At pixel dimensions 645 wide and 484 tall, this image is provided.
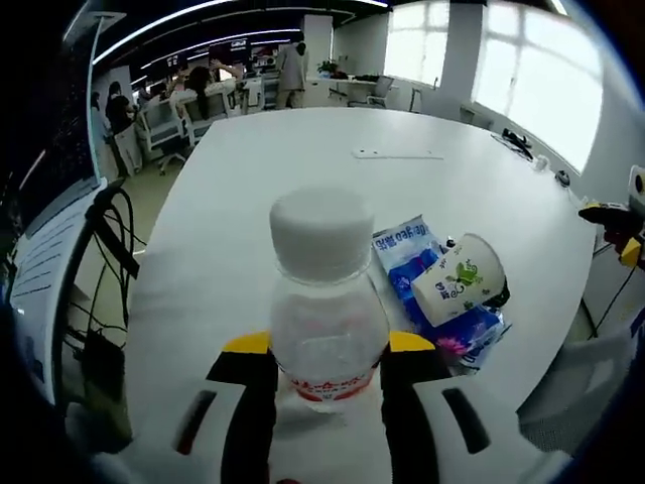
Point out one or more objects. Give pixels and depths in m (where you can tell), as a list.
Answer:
- clear water bottle [325,297]
- white table [282,151]: 0.488 m
- thin white strip [395,155]: 0.505 m
- white paper cup [459,287]: 0.153 m

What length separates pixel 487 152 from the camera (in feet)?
2.294

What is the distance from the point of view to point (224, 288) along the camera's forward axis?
22.9cm

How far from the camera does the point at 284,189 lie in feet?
1.223

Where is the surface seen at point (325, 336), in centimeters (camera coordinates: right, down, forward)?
(-0.1, 3.2, 6.6)

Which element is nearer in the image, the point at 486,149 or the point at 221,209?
the point at 221,209

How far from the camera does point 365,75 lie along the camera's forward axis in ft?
9.264

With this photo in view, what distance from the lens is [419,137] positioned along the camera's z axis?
0.649 m

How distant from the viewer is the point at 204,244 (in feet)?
0.899

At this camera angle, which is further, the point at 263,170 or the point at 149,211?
the point at 149,211

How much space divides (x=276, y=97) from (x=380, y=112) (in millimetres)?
2034

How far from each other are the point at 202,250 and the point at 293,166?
261 mm

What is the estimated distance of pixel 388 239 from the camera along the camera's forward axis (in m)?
0.270

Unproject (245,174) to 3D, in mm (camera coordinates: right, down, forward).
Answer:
(-174, -135, 407)

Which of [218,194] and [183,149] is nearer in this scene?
[218,194]

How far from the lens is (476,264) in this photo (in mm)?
153

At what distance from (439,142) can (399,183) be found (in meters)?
0.432

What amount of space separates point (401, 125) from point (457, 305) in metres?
0.803
